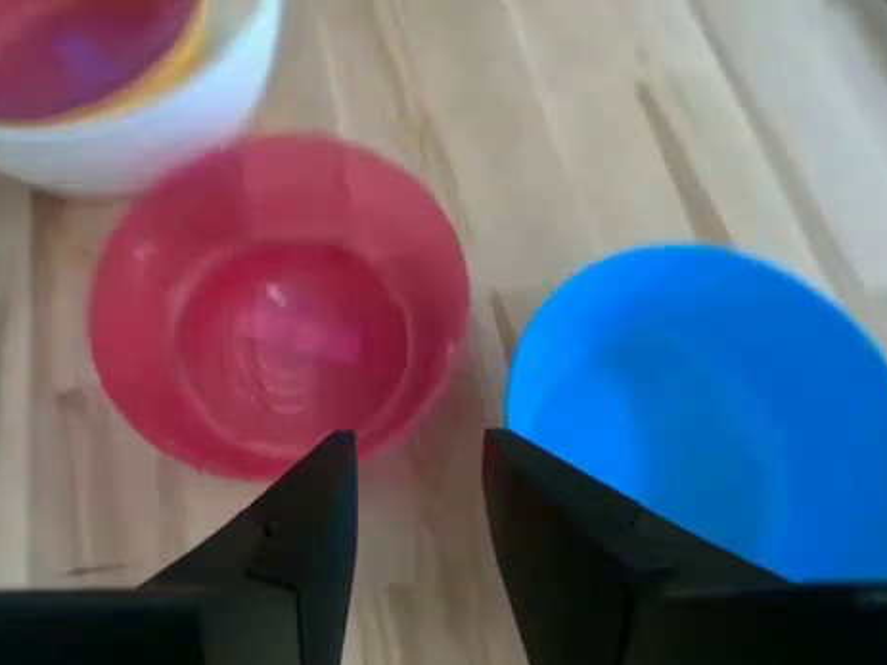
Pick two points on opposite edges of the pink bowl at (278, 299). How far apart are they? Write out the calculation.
Physical span ≈ 11.8 cm
Edge pixels: (93, 346), (463, 263)
Apparent span = √((463 - 93)² + (346 - 263)²) = 379 px
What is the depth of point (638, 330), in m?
0.23
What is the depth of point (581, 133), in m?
0.27
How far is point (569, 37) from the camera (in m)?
0.29
